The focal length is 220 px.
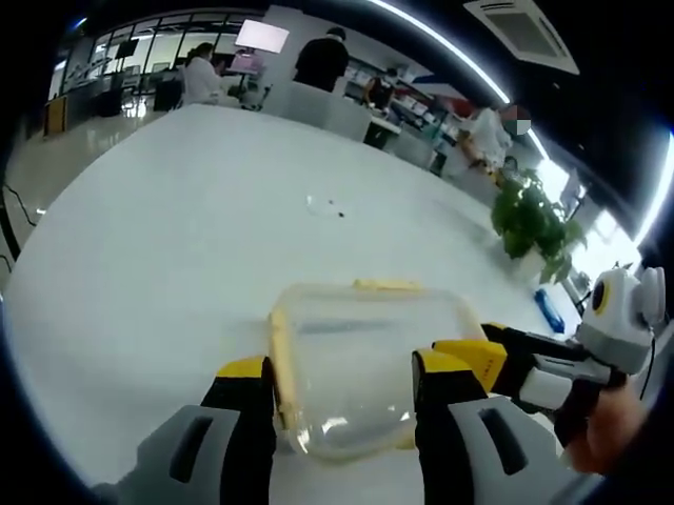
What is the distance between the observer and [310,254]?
0.265 metres

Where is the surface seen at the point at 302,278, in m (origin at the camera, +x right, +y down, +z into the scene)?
(-0.043, 0.027, 0.233)

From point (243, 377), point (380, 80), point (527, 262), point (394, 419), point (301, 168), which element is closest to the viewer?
point (243, 377)

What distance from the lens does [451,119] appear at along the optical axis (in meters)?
3.647

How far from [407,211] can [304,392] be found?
436 millimetres

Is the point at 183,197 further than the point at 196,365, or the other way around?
the point at 183,197

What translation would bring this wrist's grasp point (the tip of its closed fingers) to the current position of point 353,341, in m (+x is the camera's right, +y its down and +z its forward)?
(0.012, 0.033, 0.075)

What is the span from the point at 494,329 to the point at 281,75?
4394 millimetres

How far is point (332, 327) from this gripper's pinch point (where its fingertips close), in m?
0.079

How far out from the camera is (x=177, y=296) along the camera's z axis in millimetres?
154

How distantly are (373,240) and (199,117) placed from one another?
2.088 feet

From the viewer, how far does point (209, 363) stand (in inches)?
5.16

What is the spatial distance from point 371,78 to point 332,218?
4687mm

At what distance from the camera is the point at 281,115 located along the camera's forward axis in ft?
2.363

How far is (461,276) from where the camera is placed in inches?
15.29

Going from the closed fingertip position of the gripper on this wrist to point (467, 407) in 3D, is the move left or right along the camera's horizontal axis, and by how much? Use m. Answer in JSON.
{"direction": "right", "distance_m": 0.043}

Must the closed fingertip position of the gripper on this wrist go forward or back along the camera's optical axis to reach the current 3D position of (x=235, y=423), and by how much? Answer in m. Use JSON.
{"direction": "back", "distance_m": 0.077}

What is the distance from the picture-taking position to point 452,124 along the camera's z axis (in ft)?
12.101

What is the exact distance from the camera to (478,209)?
3.256 feet

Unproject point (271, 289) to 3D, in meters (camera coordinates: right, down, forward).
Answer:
(-0.070, 0.036, 0.207)

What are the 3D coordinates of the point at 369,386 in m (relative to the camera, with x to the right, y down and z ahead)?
(0.022, 0.117, 0.169)

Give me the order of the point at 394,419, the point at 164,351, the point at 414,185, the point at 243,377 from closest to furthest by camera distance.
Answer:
the point at 243,377 < the point at 164,351 < the point at 394,419 < the point at 414,185

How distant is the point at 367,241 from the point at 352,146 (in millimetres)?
557

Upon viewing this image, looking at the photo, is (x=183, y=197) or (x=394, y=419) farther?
(x=183, y=197)

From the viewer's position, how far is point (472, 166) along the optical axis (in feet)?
3.719

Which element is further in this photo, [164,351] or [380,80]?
[380,80]

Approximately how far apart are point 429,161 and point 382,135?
0.806 metres
